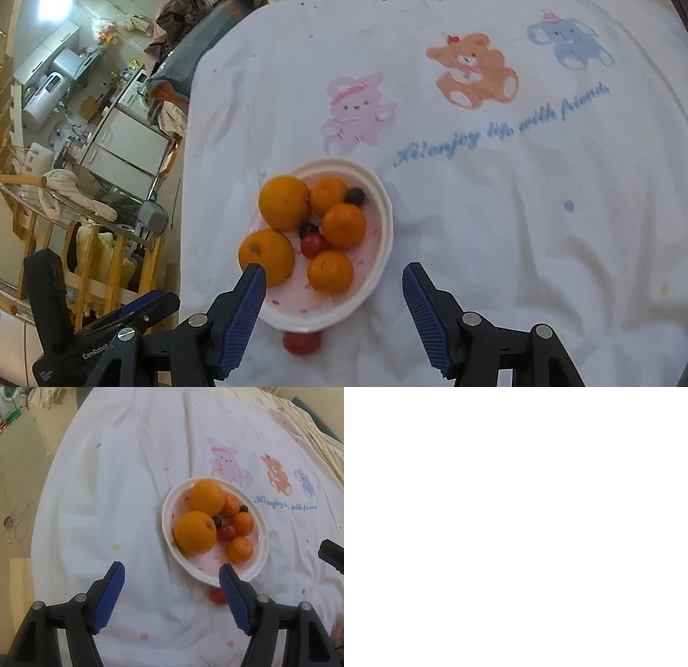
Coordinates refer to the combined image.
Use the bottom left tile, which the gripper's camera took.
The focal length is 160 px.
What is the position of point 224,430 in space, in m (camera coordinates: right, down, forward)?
(0.155, -0.279, 0.400)

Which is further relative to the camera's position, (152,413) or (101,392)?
(152,413)

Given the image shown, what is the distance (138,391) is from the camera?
356 mm

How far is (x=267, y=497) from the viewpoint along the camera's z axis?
0.326 meters

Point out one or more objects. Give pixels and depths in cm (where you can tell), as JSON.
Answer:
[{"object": "white bowl", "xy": [246, 569], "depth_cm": 23.7}, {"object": "dark grape", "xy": [217, 520]}]

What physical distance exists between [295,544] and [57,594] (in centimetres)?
45.2

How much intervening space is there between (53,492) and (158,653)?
296 millimetres

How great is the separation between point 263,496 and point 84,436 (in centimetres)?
39.9

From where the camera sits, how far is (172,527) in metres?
0.240

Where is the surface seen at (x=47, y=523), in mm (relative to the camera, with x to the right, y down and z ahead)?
(-203, -5, 208)

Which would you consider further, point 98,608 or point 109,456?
point 109,456

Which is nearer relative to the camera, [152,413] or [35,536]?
[35,536]

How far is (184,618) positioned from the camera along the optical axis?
197 mm

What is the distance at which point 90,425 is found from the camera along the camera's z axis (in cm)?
25.3

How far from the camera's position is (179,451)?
31.8cm

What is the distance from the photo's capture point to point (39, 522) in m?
0.208

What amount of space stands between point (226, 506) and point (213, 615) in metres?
0.178

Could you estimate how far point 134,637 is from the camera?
166mm
